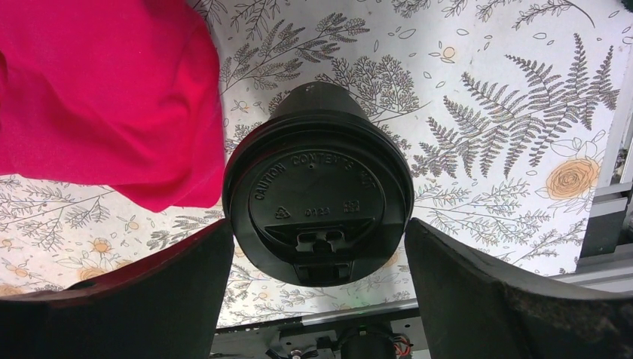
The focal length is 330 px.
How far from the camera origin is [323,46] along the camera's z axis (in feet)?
0.717

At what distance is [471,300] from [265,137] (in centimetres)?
9.2

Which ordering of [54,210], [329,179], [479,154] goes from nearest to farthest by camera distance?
[329,179] → [479,154] → [54,210]

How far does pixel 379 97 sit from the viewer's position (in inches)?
9.31

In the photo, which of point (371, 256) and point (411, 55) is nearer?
point (371, 256)

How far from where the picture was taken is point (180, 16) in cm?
17.8

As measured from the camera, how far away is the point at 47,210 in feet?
0.968

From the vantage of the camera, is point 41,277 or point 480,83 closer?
point 480,83

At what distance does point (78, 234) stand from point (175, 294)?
0.954 feet

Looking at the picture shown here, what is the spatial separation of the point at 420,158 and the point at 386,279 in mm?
144

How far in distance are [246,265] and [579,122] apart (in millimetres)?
314

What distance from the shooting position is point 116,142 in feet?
0.736

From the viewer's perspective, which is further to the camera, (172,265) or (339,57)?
(339,57)

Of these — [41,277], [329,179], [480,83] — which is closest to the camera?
[329,179]

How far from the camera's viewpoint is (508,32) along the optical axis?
21.2 centimetres

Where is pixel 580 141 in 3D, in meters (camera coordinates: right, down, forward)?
(0.209, -0.030, 0.253)

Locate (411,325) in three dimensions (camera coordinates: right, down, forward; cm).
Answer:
(10.9, 16.6, 36.6)

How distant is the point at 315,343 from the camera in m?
0.388

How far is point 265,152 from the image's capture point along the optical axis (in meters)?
0.131

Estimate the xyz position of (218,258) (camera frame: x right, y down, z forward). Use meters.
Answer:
(-0.038, 0.030, 0.125)

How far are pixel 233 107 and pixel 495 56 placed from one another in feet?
0.615

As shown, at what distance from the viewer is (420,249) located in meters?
0.124

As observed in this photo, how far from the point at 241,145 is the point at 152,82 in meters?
0.099
